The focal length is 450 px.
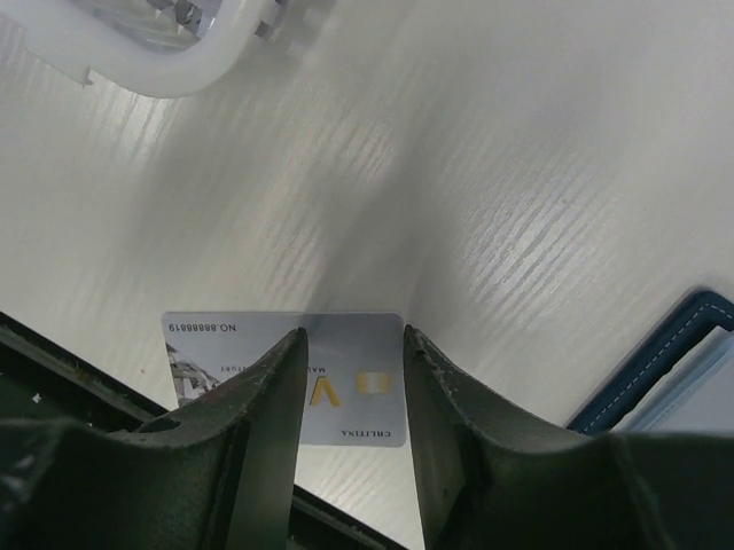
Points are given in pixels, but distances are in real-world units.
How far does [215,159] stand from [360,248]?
0.053 metres

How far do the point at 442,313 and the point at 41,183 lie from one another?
0.138 m

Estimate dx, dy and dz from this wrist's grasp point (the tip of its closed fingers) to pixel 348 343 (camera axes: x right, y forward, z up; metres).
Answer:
(-0.003, 0.005, -0.002)

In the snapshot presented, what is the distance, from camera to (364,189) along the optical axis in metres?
0.137

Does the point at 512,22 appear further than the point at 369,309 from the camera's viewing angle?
No

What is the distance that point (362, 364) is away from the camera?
156 millimetres

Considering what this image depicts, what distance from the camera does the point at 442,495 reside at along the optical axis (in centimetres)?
8.2

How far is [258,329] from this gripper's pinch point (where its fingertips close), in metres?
0.035

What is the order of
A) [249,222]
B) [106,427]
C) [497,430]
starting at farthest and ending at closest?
[106,427], [249,222], [497,430]

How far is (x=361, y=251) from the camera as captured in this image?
0.469 feet

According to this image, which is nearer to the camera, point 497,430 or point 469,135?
point 497,430

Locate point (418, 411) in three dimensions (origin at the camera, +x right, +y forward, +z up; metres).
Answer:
(0.013, 0.115, -0.034)

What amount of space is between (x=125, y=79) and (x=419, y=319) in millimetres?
103

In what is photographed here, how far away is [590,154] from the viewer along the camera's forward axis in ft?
0.416

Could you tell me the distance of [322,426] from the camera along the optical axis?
0.166 m

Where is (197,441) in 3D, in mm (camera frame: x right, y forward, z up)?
(-23, 61, -22)

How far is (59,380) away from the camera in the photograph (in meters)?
0.173

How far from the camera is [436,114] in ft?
0.419

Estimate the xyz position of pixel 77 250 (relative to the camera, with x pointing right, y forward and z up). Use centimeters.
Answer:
(-9.9, 15.3, 1.0)

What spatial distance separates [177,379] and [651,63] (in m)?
0.181

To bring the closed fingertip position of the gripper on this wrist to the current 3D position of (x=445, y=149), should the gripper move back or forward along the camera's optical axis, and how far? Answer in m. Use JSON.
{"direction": "back", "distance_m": 0.018}

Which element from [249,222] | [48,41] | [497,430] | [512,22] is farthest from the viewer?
[249,222]

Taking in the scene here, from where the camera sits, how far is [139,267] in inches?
6.01

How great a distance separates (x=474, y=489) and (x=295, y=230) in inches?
3.95

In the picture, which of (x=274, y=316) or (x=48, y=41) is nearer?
(x=48, y=41)

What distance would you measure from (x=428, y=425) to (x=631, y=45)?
0.111 m

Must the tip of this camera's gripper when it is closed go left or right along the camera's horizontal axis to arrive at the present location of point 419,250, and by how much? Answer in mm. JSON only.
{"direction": "right", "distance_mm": 20}
